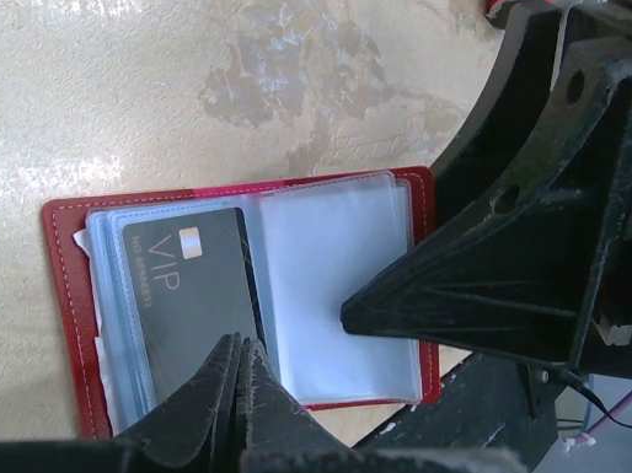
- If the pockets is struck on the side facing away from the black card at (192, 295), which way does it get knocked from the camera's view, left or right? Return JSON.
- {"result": "left"}
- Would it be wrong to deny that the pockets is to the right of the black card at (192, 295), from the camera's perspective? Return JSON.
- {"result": "yes"}
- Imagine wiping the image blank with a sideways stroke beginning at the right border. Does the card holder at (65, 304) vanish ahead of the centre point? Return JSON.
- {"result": "no"}
